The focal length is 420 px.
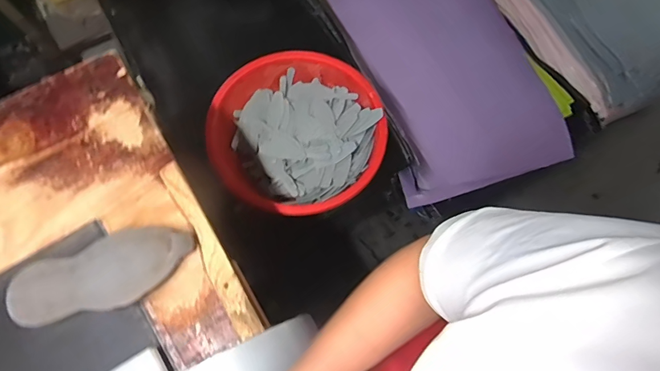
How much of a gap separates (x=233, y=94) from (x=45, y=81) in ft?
1.42

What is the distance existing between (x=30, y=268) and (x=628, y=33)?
57.85 inches

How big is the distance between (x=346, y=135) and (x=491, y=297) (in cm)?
75.2

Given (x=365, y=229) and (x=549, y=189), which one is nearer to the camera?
(x=365, y=229)

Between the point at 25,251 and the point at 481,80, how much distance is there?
144.8 centimetres

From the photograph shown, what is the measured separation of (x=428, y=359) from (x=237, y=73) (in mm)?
861

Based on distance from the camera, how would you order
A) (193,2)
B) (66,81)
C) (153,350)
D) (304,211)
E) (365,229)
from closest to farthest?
(153,350)
(66,81)
(304,211)
(193,2)
(365,229)

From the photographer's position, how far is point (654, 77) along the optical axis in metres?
1.22

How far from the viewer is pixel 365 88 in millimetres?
993

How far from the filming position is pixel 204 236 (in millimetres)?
554

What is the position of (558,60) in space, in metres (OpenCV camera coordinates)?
(0.775, -0.425, 1.425)

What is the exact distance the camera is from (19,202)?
1.852 ft

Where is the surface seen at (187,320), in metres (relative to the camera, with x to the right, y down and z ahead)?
(-0.177, 0.168, 0.522)

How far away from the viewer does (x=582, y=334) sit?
0.680 feet

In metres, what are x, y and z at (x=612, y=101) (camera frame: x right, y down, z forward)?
(0.884, -0.263, 1.314)

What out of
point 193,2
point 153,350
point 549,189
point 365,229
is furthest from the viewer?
point 549,189

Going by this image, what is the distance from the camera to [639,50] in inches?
46.52

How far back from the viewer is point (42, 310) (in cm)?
48.5

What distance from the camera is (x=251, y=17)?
47.59 inches

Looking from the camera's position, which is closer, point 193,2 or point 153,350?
point 153,350

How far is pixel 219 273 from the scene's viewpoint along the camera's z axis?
0.53 meters

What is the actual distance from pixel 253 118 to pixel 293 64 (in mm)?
168
